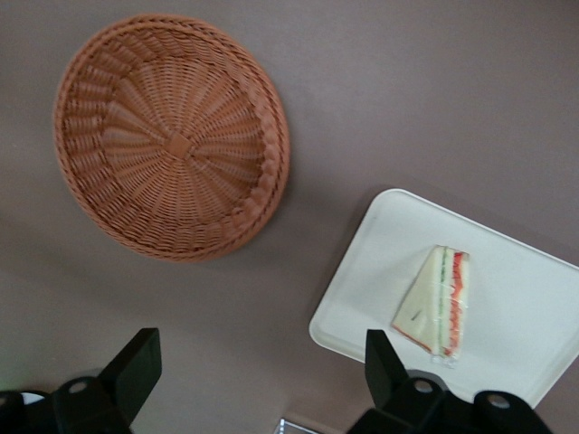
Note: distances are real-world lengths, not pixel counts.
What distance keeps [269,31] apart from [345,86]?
0.115 m

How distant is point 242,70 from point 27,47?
29.9cm

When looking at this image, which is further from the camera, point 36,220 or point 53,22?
point 36,220

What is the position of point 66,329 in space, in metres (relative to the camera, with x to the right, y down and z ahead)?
(-0.373, 0.179, 0.577)

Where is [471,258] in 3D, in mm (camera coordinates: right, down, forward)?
(252, 51, 490)

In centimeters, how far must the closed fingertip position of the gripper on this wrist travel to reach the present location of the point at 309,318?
38.8

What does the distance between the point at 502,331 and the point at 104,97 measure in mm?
644

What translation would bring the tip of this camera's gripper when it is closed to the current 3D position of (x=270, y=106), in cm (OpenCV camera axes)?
(-1.3, -18.3, 23.2)

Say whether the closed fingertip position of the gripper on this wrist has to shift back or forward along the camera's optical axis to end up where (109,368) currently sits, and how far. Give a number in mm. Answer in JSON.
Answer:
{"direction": "back", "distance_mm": 48}

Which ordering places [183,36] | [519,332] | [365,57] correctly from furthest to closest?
[519,332], [365,57], [183,36]

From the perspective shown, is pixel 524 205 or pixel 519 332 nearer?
pixel 524 205

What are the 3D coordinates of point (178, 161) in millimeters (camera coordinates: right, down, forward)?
(-151, -80, 467)

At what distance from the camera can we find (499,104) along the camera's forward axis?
432mm

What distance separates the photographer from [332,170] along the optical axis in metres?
0.470

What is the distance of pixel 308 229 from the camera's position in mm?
496

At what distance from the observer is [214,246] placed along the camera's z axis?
45.5cm

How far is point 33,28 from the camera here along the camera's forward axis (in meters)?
0.448

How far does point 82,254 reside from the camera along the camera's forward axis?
53.5cm

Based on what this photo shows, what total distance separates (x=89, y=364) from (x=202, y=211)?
358 millimetres

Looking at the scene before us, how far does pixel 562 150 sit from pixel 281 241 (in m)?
0.381

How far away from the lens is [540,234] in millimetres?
474

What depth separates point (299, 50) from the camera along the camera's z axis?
16.97 inches

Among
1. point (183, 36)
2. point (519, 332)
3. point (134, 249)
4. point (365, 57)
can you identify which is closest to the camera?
point (183, 36)

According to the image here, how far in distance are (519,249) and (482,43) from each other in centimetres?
27.3

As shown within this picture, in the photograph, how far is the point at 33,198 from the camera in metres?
0.515

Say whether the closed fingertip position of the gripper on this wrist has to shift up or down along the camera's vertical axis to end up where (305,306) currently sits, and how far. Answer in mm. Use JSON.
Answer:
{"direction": "down", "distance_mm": 75}

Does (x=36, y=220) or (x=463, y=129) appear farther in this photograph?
(x=36, y=220)
